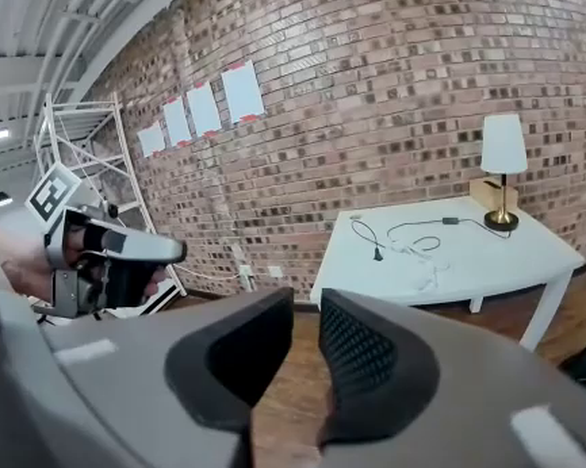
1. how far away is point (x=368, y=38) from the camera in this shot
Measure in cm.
59.8 centimeters.
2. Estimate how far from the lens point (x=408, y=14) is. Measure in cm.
47.9 centimeters.
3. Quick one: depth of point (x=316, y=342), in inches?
49.4 inches.
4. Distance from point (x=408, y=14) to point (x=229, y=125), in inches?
42.3 inches.
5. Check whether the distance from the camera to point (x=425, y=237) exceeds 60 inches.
No.
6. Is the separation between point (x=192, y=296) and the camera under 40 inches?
No.
